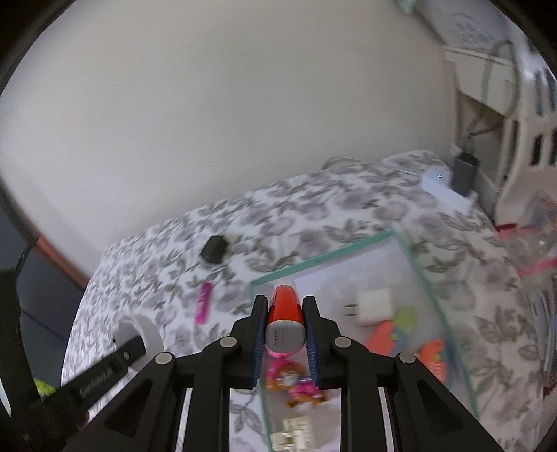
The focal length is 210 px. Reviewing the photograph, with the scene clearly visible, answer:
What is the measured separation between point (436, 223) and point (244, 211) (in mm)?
407

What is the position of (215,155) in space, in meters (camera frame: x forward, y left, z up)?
(0.513, 0.176, 0.235)

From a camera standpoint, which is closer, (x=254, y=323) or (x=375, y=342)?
(x=254, y=323)

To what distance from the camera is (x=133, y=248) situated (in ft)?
2.072

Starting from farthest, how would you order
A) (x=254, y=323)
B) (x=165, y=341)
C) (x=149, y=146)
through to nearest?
(x=149, y=146) → (x=165, y=341) → (x=254, y=323)

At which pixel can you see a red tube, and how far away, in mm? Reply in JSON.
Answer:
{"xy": [284, 307], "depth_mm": 104}

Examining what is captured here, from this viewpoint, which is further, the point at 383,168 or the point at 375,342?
the point at 383,168

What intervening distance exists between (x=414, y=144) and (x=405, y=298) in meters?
0.436

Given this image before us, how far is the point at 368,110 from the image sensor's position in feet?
1.326

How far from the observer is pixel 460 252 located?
25.1 cm

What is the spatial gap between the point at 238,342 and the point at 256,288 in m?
0.259

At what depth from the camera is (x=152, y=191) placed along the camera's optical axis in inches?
23.39

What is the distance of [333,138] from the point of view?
18.35 inches

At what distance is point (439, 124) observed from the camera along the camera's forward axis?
15.33 inches

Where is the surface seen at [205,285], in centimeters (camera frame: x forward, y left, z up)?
(38.4, 14.6, -7.8)

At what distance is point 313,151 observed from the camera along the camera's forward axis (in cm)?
49.6

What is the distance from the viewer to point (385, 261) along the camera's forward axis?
0.296 metres

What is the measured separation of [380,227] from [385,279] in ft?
0.333
